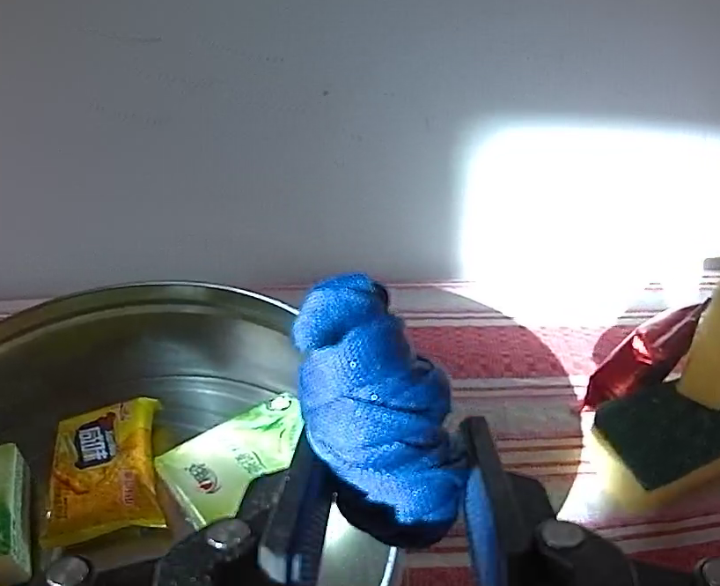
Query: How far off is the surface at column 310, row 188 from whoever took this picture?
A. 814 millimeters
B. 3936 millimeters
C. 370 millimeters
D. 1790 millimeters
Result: C. 370 millimeters
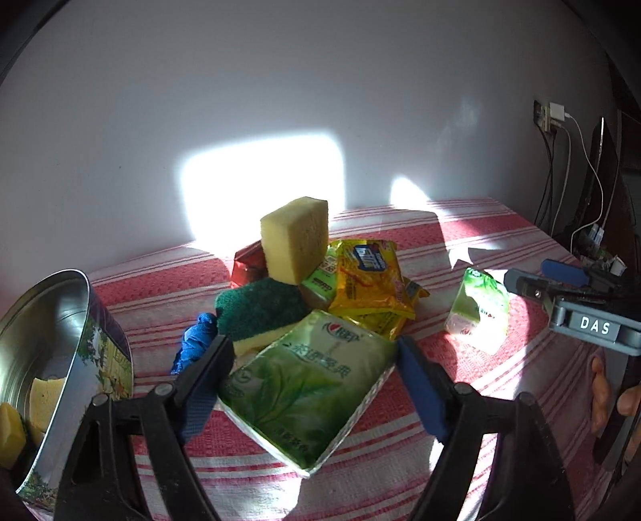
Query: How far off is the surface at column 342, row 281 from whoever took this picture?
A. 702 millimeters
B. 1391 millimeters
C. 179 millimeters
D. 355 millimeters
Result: C. 179 millimeters
